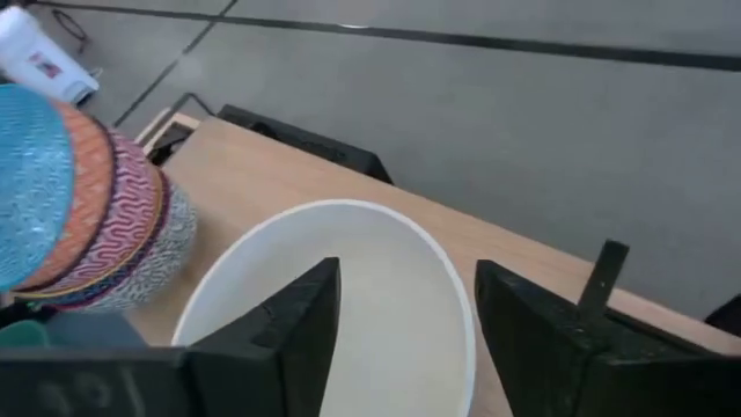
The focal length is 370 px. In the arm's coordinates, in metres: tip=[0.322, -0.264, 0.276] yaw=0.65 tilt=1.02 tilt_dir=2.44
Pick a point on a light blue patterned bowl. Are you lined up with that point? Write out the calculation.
Light blue patterned bowl: at (37, 156)
Where the gripper would land if lowered straight down: (471, 371)
Gap right in the image ≈ -0.213 m
Gap up in the image ≈ 0.100 m
Image right, in the arm's axes = (cos(yaw), sin(yaw)) = (cos(0.65), sin(0.65)) = (0.796, 0.605)
Image up, in the arm's axes = (-sin(yaw), cos(yaw)) = (-0.605, 0.796)
Move = gap right × image right + gap up × image up = -0.213 × (0.796, 0.605) + 0.100 × (-0.605, 0.796) = (-0.230, -0.049) m
Goal = tip + move = (0.322, -0.264) + (-0.230, -0.049) = (0.092, -0.313) m
Length of the move = √((-0.230)² + (-0.049)²) = 0.235 m
Lined up (within 0.02 m)? 0.235 ≥ 0.02, so no
